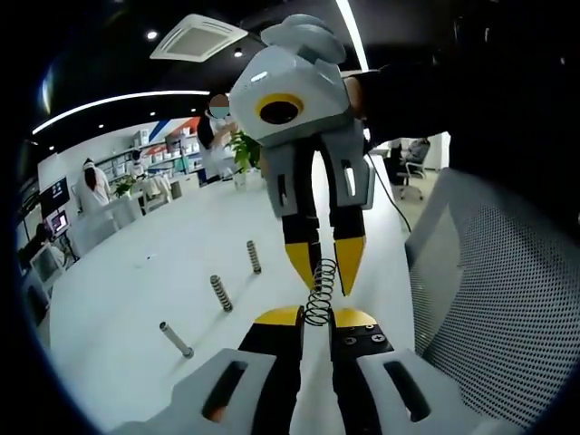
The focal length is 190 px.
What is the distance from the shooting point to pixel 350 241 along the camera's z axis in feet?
0.438

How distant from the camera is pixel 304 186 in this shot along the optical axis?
15.6 centimetres

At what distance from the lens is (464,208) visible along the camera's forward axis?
0.609 ft

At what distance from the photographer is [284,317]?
0.090 m

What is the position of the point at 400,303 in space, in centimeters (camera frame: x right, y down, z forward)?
(12.6, 10.6, 21.4)

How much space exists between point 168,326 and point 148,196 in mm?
2426

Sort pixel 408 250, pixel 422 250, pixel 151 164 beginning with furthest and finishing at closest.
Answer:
pixel 151 164, pixel 408 250, pixel 422 250

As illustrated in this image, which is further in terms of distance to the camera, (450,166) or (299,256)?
(450,166)

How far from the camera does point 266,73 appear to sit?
7.8cm

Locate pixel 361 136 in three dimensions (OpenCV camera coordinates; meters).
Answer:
(0.041, -0.063, 0.124)

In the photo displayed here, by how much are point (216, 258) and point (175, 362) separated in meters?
0.235

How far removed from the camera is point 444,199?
0.786 ft

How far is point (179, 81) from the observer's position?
2.282 m

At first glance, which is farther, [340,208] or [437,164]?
[437,164]

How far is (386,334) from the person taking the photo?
175 mm

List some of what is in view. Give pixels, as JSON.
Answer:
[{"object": "spring", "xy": [319, 294]}]

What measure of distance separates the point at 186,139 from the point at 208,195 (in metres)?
3.231

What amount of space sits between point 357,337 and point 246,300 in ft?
0.704
